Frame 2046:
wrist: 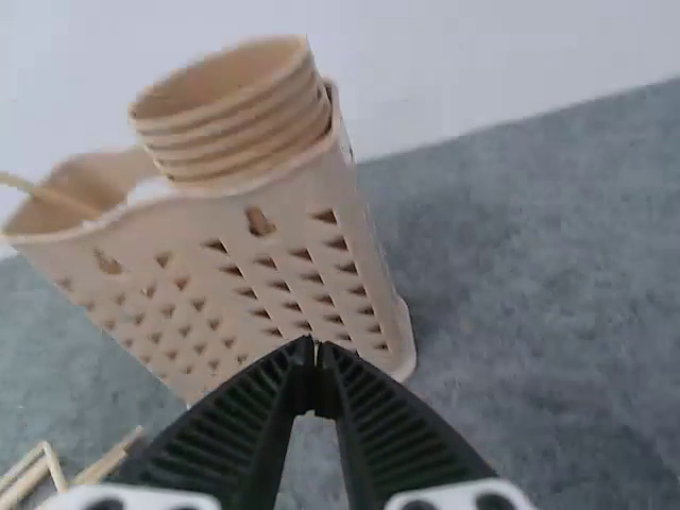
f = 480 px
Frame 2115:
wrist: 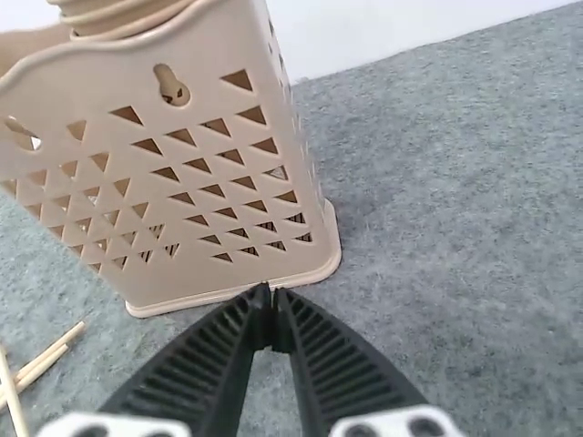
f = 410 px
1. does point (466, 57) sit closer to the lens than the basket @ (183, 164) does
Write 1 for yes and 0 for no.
0
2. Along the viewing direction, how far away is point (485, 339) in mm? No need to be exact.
It's roughly 194 millimeters from the lens.
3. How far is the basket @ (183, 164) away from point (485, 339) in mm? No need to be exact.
Close to 160 millimeters.
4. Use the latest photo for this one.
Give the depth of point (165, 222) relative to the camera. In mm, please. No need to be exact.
206 millimeters, roughly.
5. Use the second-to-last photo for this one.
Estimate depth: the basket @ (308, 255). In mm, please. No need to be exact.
Approximately 207 millimeters.
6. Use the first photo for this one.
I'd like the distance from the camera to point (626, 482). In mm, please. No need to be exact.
Close to 205 millimeters.
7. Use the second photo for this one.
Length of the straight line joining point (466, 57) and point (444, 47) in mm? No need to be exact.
Roughly 31 millimeters in a straight line.
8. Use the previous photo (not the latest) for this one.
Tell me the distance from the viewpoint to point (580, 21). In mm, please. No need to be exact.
Roughly 389 millimeters from the viewpoint.
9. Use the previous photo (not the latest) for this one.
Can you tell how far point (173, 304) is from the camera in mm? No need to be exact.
Depth: 224 millimeters.
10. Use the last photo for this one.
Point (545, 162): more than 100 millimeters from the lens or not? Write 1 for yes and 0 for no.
1
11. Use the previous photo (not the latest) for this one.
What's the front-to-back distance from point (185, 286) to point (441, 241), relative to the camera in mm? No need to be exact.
That's about 132 millimeters.
